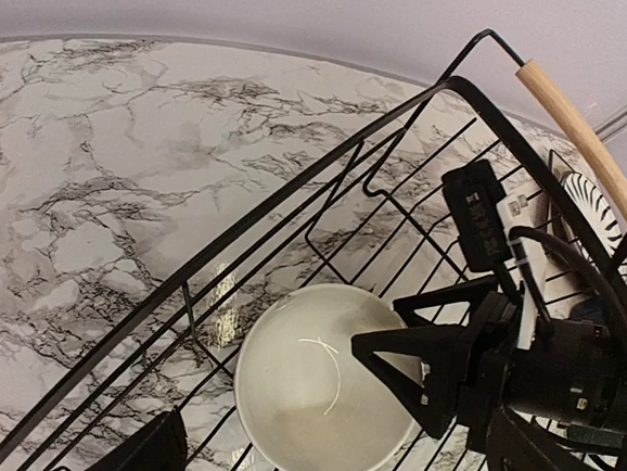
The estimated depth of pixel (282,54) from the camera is 395 mm.
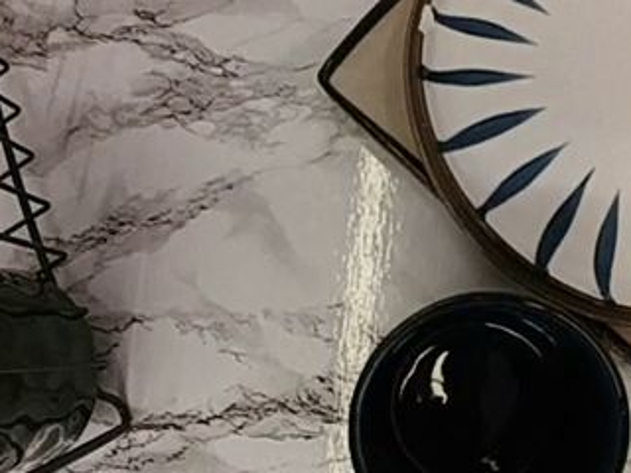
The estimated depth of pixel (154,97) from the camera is 326 mm.
